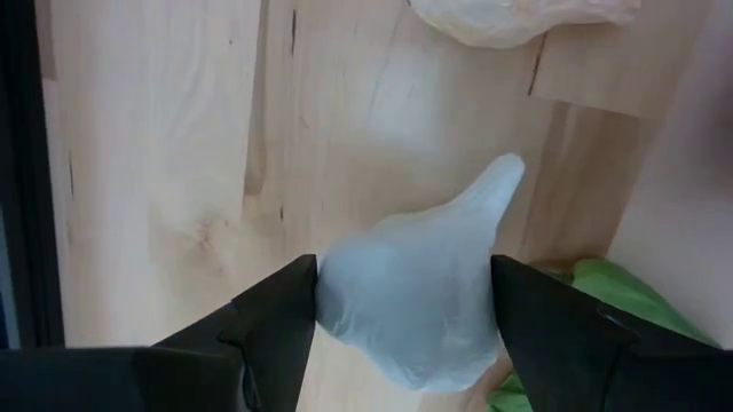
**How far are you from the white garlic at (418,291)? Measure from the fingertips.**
~11 millimeters.

